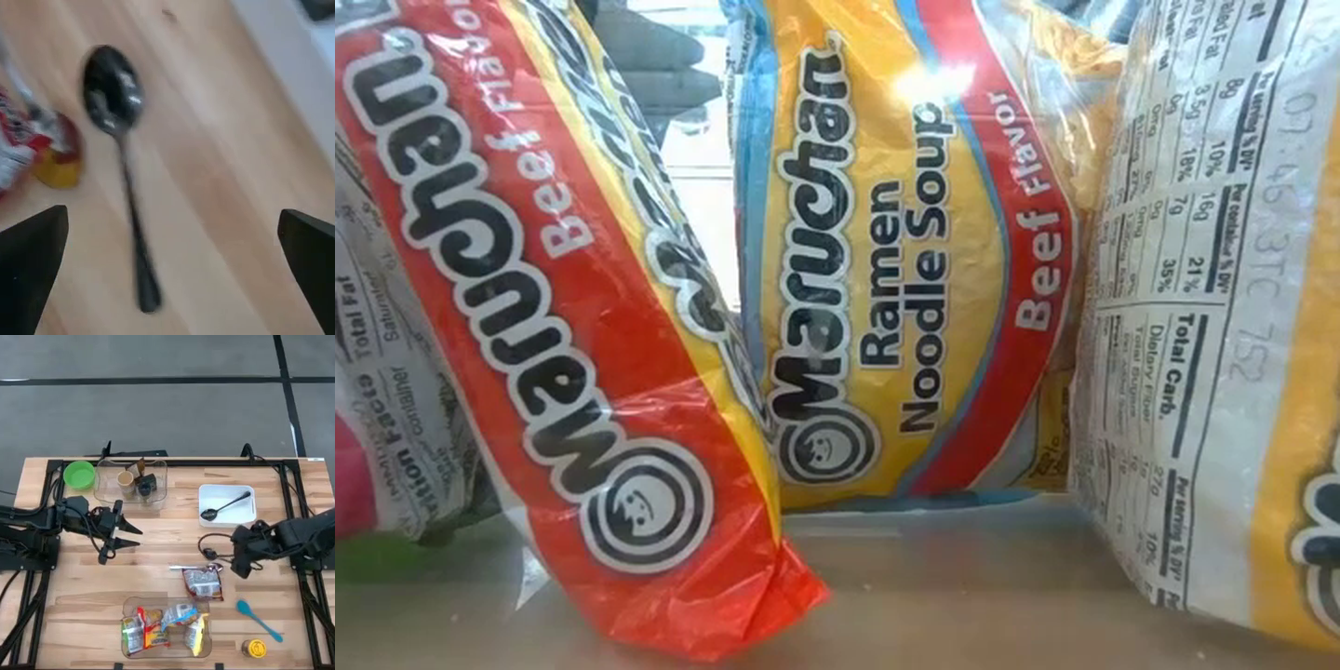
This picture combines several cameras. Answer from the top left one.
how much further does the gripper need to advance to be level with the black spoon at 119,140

102 millimeters.

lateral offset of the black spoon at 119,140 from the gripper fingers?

29 millimeters to the left.

